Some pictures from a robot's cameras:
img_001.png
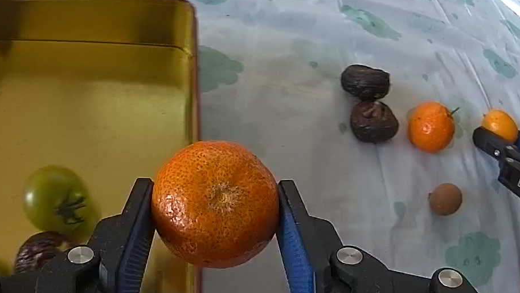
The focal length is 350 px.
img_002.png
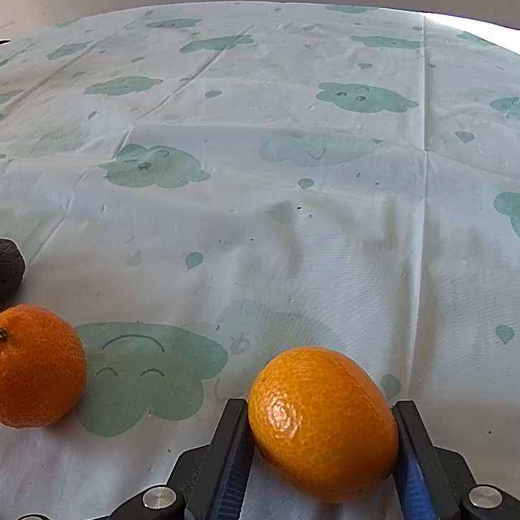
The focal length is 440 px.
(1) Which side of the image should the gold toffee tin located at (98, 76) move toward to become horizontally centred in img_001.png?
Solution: right
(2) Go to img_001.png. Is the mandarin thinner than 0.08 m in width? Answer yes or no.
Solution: Yes.
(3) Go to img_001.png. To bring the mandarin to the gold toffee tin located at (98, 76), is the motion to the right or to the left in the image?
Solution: left
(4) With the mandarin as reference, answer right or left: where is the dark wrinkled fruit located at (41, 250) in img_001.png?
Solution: left
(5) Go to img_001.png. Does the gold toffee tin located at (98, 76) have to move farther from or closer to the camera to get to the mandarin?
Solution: closer
